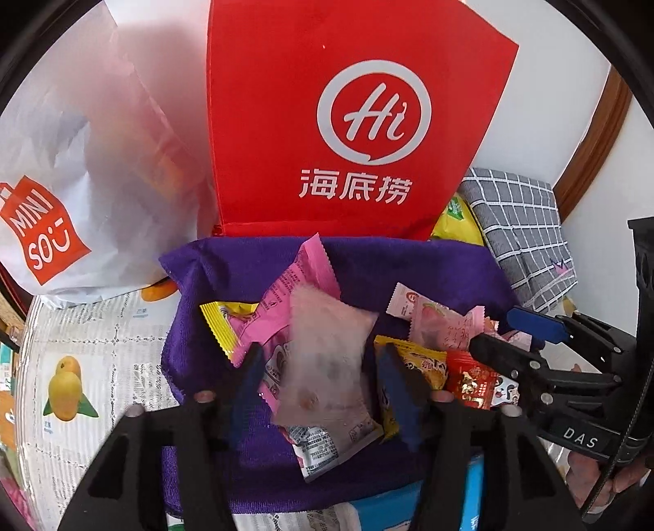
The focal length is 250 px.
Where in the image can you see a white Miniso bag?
(61, 163)

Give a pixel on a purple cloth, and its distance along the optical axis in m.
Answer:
(245, 266), 0.213 m

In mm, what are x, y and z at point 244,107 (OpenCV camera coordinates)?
(-48, -110, 123)

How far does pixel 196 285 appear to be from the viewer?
18.1cm

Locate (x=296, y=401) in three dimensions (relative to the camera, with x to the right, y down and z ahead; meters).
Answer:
(-0.014, 0.068, 0.132)

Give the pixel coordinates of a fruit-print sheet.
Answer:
(82, 368)

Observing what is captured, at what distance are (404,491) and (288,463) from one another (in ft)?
0.260

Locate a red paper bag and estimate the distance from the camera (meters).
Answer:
(286, 123), 0.139 meters

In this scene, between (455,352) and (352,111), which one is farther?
(455,352)

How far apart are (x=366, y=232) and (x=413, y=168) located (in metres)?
0.079

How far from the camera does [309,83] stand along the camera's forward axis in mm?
118

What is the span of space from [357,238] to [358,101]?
12.8 centimetres

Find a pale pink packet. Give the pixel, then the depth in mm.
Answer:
(327, 351), 145 mm

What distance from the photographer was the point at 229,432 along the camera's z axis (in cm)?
6.6

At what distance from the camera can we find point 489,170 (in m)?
0.293

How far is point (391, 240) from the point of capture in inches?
9.50

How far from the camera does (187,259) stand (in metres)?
0.184

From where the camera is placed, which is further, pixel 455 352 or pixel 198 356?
pixel 455 352

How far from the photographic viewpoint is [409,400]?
0.076 m

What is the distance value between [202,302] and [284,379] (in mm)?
91

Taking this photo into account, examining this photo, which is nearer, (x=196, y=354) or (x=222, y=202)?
(x=196, y=354)

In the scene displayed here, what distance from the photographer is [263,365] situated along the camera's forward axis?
0.112 m
